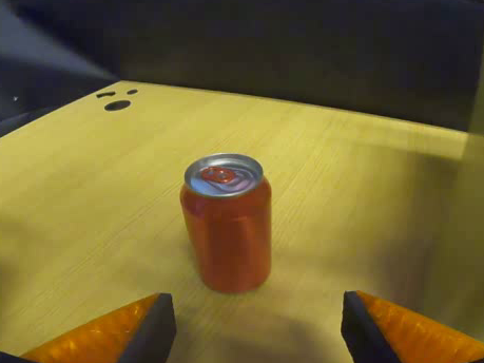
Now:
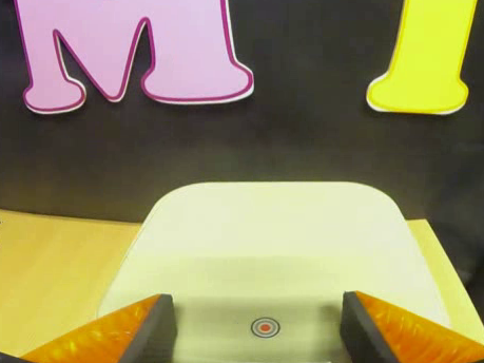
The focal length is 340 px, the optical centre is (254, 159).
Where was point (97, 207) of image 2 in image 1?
[271, 79]
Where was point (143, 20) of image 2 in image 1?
out of view
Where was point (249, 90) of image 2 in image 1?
out of view
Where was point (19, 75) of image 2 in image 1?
out of view
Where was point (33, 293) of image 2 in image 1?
[164, 153]
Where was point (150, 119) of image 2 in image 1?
out of view
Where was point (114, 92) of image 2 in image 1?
out of view
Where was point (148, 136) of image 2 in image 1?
out of view
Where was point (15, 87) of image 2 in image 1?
out of view
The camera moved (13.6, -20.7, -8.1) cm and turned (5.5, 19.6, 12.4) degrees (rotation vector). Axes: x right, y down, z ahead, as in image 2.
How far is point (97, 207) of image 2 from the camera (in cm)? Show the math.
Match in image 1: (271, 79)
Lens distortion: too large to triangulate
Depth: about 63.0 cm
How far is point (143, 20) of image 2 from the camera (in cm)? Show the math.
Match in image 1: out of view, so can't triangulate
Depth: about 37.3 cm
